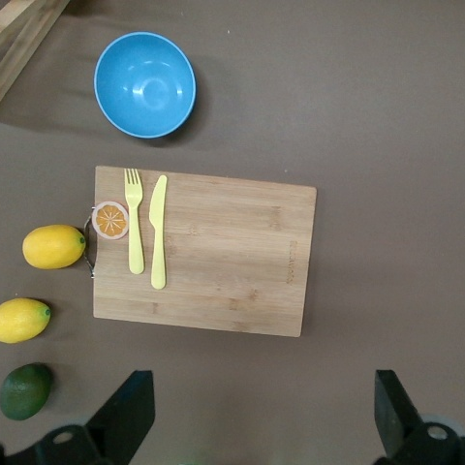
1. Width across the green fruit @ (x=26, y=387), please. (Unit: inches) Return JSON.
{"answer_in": 2.6}
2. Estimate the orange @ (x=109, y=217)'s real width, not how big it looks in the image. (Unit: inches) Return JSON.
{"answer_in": 2.1}
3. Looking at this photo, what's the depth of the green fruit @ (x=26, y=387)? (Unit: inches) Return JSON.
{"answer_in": 22.2}
